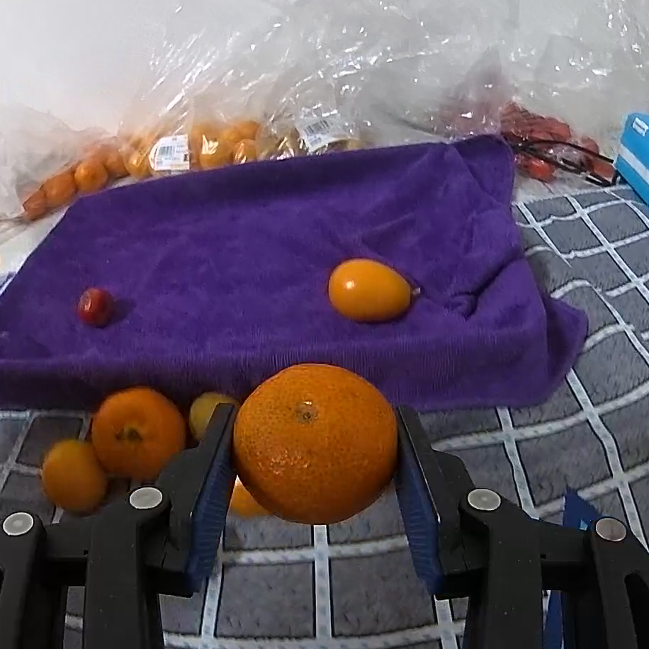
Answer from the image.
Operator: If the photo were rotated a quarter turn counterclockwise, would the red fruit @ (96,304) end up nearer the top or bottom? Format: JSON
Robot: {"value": "bottom"}
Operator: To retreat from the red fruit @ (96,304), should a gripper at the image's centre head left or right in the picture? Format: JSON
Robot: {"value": "right"}
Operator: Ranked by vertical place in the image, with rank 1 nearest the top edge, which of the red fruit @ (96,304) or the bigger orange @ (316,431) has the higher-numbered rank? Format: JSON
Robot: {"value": "the bigger orange"}
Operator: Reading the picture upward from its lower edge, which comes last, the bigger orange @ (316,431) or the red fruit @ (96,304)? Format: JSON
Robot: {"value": "the red fruit"}
